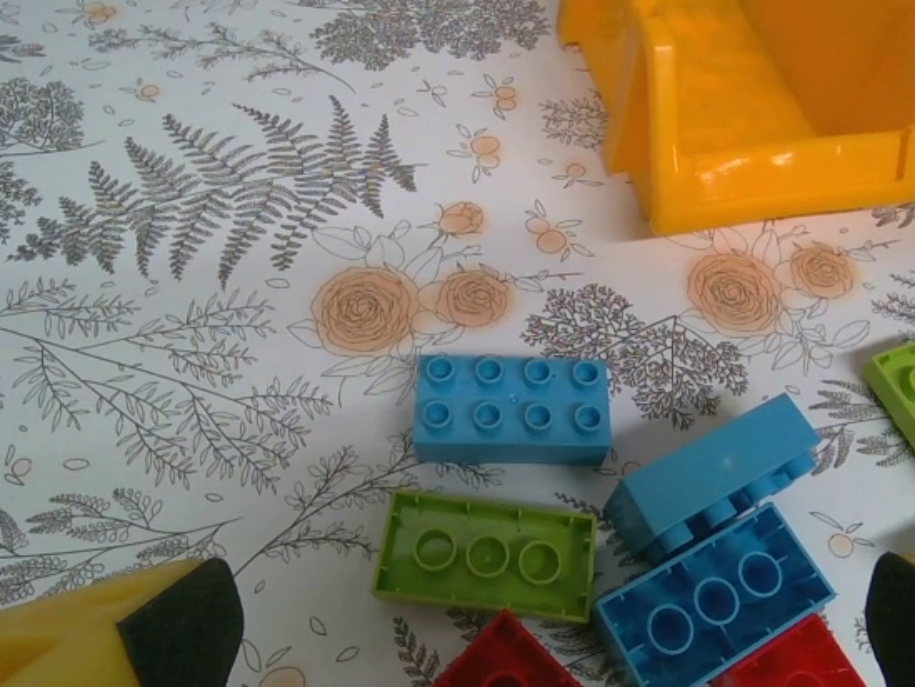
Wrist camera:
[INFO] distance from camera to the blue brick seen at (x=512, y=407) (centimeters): 21.1
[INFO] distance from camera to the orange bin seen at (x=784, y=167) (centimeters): 24.8
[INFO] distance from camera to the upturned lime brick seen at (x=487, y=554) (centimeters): 19.8
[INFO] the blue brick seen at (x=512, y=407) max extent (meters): 0.061
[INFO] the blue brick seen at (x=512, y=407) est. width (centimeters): 3.5
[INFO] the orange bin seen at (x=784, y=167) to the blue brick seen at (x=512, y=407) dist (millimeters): 140
